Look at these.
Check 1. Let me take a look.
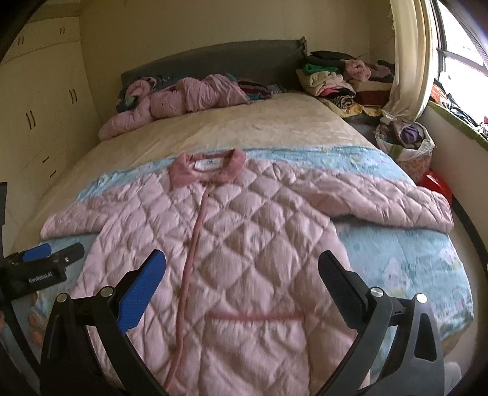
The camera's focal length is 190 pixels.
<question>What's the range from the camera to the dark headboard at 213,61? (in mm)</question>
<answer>1584 mm</answer>
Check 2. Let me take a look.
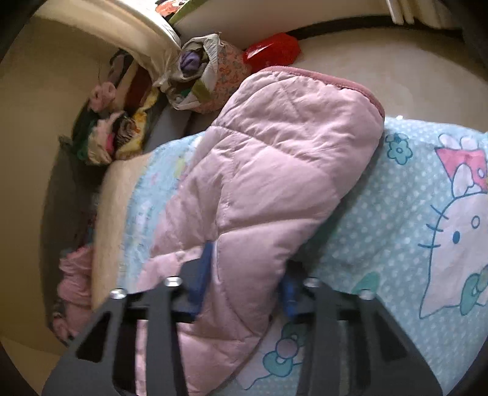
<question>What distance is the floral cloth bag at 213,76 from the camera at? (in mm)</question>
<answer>877 mm</answer>
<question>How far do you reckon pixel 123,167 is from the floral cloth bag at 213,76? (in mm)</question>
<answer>684 mm</answer>
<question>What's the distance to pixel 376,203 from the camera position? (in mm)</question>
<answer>86 mm</answer>
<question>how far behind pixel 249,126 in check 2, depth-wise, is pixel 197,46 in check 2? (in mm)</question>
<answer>715 mm</answer>
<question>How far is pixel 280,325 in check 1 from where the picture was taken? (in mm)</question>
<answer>217 mm</answer>
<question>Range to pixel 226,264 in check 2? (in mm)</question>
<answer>93 mm</answer>
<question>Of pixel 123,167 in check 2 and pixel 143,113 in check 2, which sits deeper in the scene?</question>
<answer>pixel 143,113 in check 2</answer>
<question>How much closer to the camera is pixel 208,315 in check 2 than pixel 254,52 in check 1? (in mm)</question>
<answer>1422 mm</answer>
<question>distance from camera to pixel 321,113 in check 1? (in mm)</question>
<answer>983 mm</answer>
